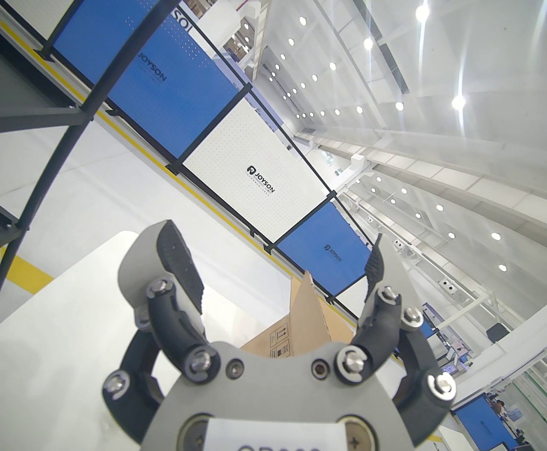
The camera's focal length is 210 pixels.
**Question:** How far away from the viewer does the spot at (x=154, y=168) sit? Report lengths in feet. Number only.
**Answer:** 6.2

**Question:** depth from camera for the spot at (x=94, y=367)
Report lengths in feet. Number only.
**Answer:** 0.8

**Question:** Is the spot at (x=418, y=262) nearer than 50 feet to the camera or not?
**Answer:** yes

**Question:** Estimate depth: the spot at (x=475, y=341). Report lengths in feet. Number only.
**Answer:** 20.6

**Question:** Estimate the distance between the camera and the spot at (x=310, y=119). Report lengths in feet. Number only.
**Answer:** 35.4

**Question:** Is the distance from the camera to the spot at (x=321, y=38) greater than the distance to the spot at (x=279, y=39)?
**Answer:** no

